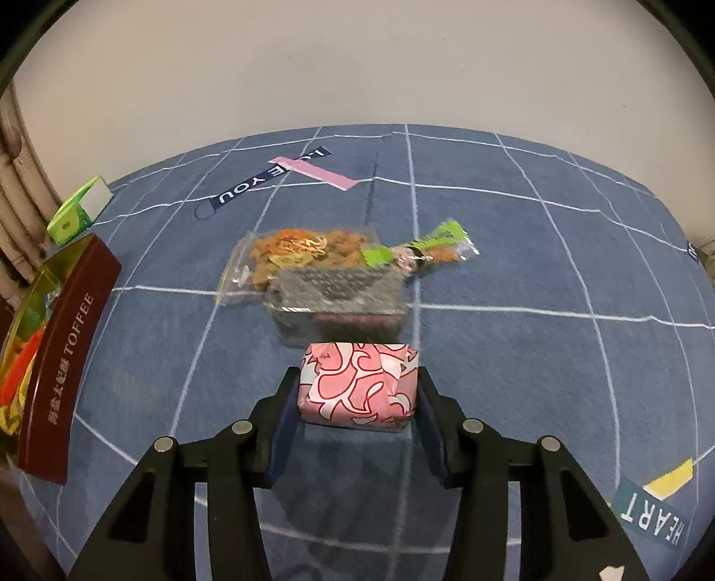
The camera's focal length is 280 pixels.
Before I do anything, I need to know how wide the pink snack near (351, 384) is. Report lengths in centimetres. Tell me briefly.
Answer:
4.6 centimetres or so.
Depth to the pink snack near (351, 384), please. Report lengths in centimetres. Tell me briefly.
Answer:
Somewhere near 10.4 centimetres.
